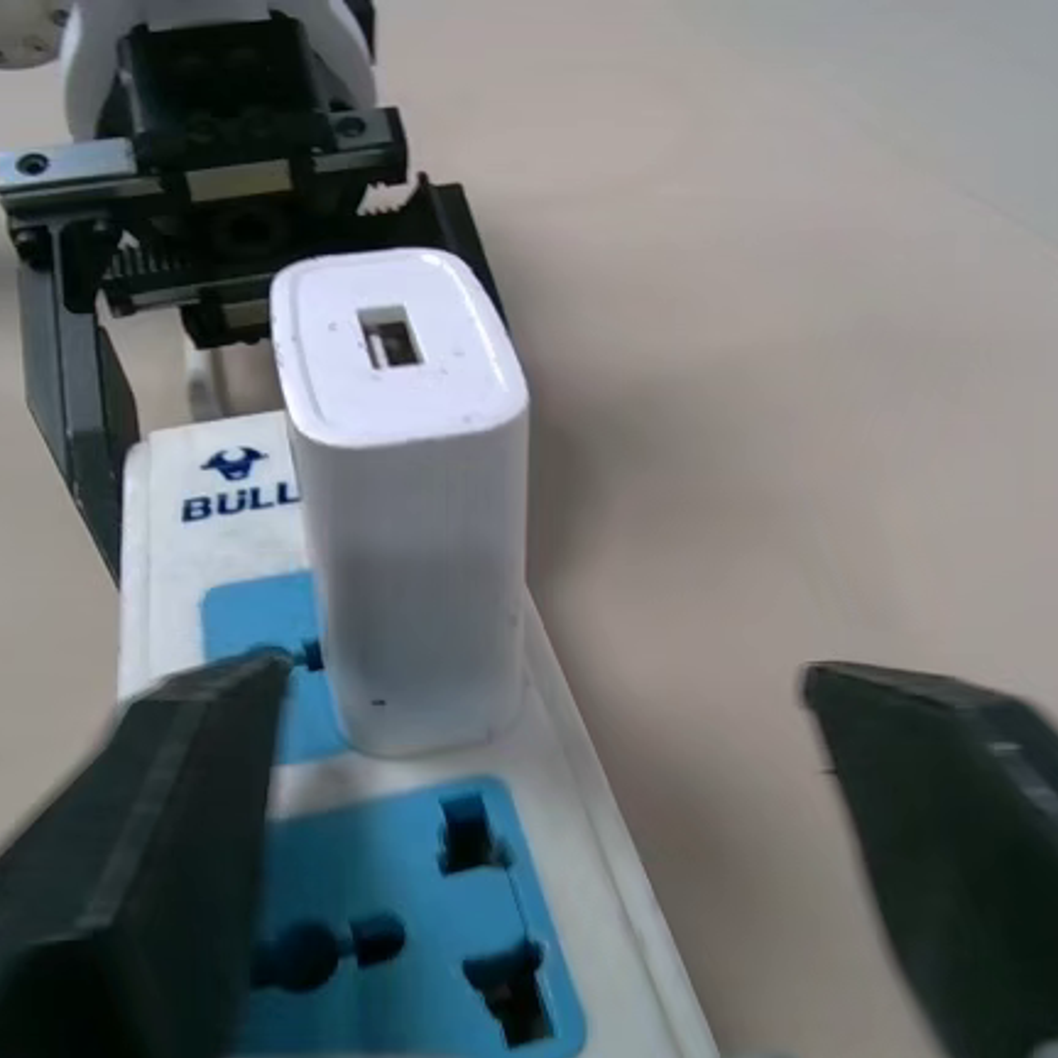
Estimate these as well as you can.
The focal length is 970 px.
gripper opening for the white charger: 23 millimetres
the white charger span: 62 millimetres
